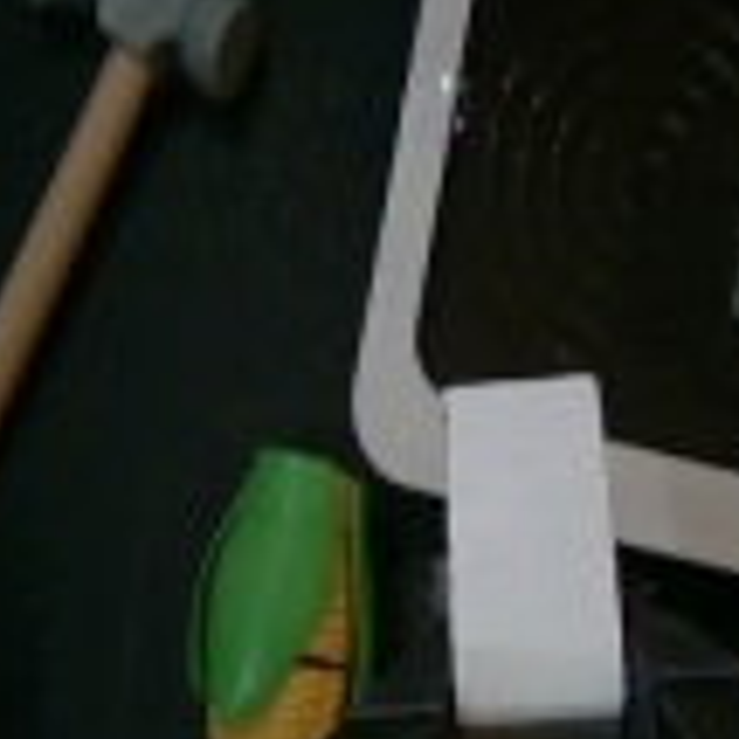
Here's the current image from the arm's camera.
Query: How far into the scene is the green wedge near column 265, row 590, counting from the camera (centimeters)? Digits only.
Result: 27.9
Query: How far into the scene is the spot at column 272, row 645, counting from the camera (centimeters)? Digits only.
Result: 27.6
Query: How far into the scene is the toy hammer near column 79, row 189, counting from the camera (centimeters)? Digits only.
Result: 33.5
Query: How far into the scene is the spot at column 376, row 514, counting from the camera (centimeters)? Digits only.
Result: 31.6
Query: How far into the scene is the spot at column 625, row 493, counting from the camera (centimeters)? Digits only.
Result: 27.6
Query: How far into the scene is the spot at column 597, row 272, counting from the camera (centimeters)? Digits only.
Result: 28.9
